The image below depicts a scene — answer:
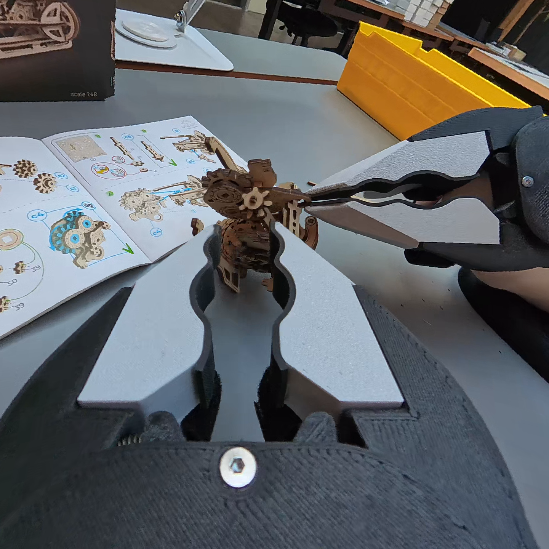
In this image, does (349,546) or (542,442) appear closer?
(349,546)

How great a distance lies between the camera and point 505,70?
132.4 cm

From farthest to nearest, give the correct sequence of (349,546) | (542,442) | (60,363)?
(542,442) → (60,363) → (349,546)

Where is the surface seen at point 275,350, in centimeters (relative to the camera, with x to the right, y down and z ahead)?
(0.0, 1.8, 7.6)

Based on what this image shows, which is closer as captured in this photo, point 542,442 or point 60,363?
point 60,363

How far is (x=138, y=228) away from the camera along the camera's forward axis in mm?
201

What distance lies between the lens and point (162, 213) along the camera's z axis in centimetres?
21.6

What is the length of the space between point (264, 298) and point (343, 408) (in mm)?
149

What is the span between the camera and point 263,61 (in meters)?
0.52

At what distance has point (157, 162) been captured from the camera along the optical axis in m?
0.25

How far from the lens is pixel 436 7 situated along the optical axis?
8.896 ft

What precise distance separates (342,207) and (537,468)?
0.21m

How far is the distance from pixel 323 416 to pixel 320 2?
2582 millimetres

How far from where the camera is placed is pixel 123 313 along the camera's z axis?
0.271ft

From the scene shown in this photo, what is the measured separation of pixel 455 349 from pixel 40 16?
1.314 ft

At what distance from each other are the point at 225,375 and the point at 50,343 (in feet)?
0.30

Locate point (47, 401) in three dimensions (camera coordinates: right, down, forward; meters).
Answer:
(-0.048, 0.026, 0.062)

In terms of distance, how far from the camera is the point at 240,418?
0.532 feet

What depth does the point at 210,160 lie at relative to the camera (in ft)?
0.93

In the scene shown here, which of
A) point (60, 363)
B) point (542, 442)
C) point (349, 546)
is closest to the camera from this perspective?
point (349, 546)

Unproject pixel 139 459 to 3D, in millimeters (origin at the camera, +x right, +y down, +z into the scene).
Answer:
(-23, 31, 51)

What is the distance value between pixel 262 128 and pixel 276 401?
313mm
